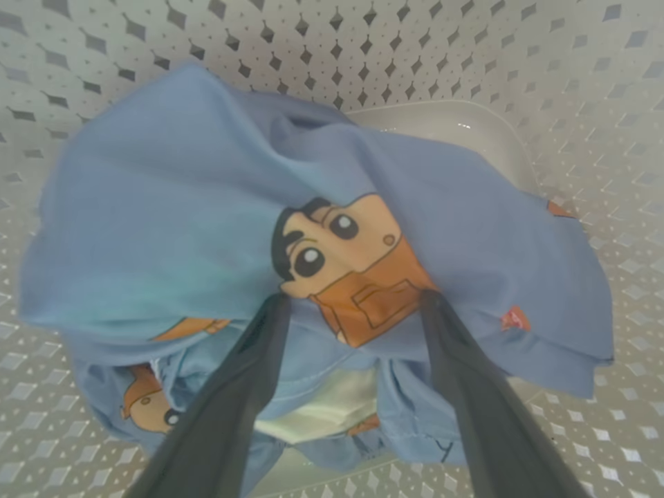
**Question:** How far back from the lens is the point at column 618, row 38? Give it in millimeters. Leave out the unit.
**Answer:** 89

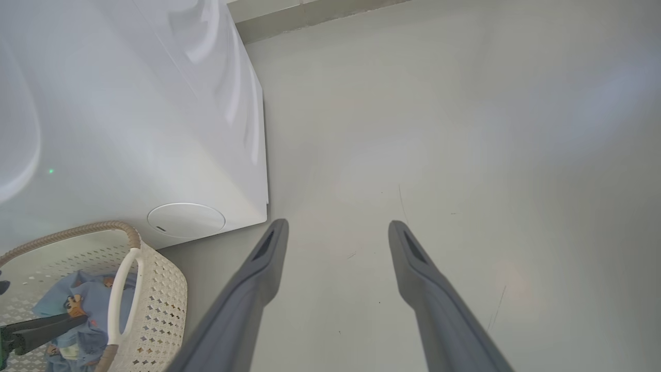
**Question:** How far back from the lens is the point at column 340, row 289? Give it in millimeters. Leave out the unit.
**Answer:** 367

